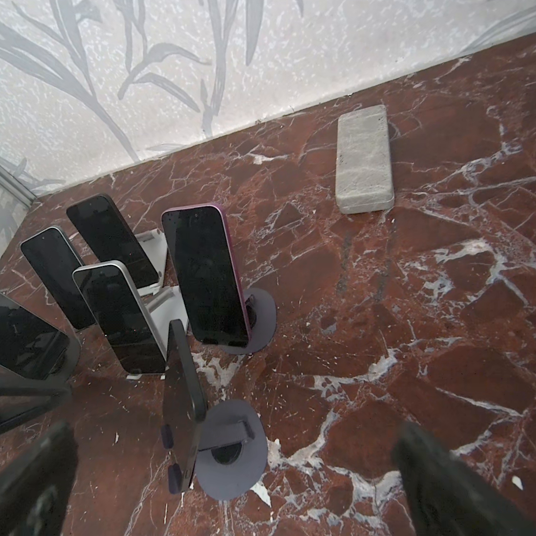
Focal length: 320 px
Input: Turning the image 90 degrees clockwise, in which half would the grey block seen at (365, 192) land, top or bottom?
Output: Bottom.
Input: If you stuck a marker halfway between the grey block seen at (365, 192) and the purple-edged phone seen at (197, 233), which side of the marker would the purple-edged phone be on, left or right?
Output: Left.
